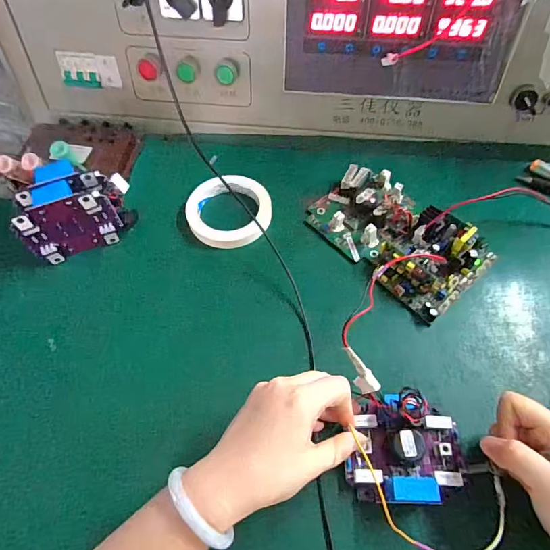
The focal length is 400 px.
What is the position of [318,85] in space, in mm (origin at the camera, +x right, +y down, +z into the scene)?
(55, -239, 508)

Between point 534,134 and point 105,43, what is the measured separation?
0.552 m

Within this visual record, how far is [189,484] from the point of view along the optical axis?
0.269 m

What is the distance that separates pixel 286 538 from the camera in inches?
13.19

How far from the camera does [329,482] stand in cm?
34.5

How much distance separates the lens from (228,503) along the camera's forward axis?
26.4cm

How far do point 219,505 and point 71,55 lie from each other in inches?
22.00

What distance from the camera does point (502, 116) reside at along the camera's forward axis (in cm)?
49.6

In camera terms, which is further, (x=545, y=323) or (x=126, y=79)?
(x=126, y=79)

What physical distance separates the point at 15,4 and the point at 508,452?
0.704 metres

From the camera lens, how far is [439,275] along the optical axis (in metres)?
0.440

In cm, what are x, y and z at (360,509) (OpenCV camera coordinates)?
(7.2, 19.8, 33.9)

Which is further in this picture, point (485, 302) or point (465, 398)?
point (485, 302)

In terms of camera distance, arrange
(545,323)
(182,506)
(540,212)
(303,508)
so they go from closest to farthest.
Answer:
(182,506)
(303,508)
(545,323)
(540,212)

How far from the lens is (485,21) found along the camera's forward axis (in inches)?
17.17

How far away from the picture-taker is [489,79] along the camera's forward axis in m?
0.471

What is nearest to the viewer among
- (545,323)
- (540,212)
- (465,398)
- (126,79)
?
(465,398)

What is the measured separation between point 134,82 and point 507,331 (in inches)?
21.46

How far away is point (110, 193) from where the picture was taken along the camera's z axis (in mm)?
465

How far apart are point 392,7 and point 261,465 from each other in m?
0.476

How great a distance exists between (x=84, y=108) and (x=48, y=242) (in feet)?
0.772

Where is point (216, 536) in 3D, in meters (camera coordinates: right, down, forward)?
(-0.038, 0.170, 0.261)

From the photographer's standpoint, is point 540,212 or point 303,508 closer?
point 303,508
